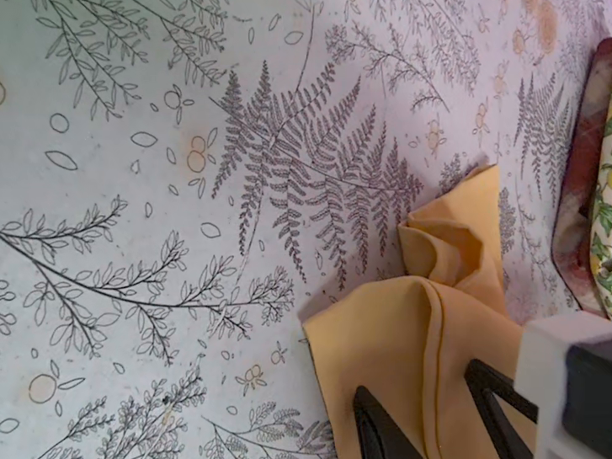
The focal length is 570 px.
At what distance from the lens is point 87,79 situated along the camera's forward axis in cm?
18.4

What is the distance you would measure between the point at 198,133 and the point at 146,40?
0.038 metres

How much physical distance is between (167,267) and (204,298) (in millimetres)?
22

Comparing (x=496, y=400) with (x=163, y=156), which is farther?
(x=496, y=400)

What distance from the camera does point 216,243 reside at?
9.08 inches

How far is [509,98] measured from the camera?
0.424 meters

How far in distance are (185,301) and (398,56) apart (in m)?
0.180

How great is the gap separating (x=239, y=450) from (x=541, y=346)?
5.19 inches

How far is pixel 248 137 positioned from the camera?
0.783 ft

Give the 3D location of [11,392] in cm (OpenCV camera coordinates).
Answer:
(-9.4, 4.8, 17.4)

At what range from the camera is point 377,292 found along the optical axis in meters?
0.290

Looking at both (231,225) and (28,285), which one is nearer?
(28,285)

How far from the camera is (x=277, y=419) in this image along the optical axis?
0.872 feet

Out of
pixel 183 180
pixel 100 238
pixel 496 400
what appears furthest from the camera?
pixel 496 400

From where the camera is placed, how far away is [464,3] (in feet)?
1.197

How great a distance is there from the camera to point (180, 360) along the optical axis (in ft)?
0.728

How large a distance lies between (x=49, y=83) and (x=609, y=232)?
0.436 metres

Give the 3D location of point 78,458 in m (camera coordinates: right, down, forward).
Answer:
(-0.080, 0.074, 0.193)

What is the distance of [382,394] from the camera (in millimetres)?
304

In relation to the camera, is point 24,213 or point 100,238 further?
point 100,238

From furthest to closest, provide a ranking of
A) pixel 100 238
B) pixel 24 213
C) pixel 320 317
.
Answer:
pixel 320 317 → pixel 100 238 → pixel 24 213

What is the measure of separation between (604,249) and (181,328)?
37.0cm

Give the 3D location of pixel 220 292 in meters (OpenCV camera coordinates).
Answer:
(-0.037, 0.025, 0.235)
